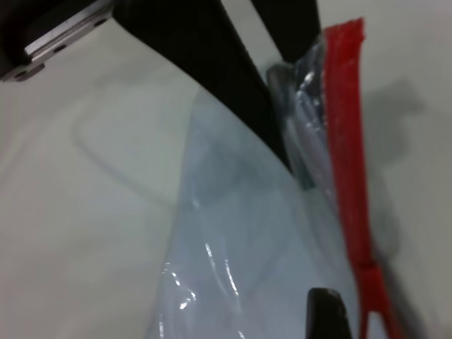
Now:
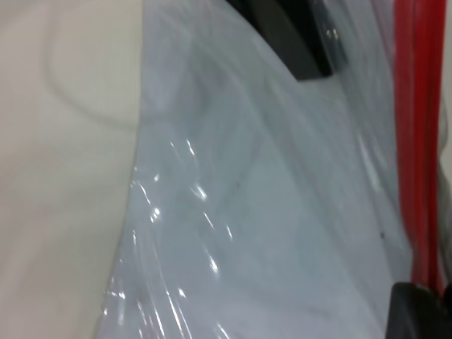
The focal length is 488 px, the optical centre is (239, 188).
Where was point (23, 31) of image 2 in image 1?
[76, 129]
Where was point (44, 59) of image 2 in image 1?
[94, 154]
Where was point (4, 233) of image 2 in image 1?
[47, 316]
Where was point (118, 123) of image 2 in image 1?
[158, 213]
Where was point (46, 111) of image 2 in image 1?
[93, 201]
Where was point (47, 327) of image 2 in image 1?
out of view
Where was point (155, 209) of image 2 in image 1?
[190, 296]
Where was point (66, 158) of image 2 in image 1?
[109, 245]
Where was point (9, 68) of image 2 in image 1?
[61, 162]
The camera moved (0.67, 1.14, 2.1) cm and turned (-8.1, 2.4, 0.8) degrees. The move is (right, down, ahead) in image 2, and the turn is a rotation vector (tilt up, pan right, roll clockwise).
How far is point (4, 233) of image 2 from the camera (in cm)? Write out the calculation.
Match in image 1: (47, 316)
Lens distortion: small
Corrected for the turn = (47, 316) rotated by (8.1, -2.4, -0.8) degrees = (30, 249)
Parallax in x = 30 - 4 = 26 px
Pixels from centre = 30 - 239 = -209 px
Depth = (focal length · move right - pixels from centre · move ahead) / parallax = (488 · 0.67 - (-209) · 2.1) / 26 = (326.96 - (-438.9)) / 26 = 765.86 / 26 = 29.5 cm
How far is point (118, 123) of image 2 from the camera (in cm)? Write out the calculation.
Match in image 1: (158, 213)
Lens distortion: small
Corrected for the turn = (158, 213) rotated by (8.1, -2.4, -0.8) degrees = (136, 145)
Parallax in y = 145 - 123 = 22 px
Pixels from centre = 145 - 188 = -43 px
Depth = (focal length · move down - pixels from centre · move ahead) / parallax = (488 · 1.14 - (-43) · 2.1) / 22 = (556.32 - (-90.3)) / 22 = 646.62 / 22 = 29.4 cm
